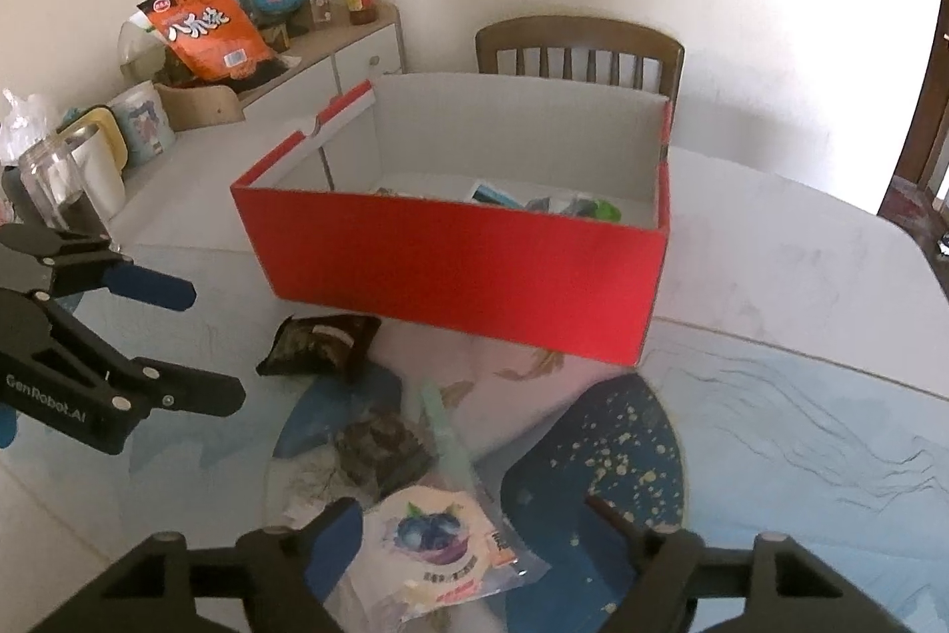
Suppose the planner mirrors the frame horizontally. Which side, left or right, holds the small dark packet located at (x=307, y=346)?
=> Right.
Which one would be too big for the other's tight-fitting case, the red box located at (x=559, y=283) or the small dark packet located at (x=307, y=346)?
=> The red box.
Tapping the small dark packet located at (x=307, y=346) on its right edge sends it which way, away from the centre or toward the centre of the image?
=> Away from the centre.
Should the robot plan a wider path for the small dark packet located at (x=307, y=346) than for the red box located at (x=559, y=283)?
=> No.
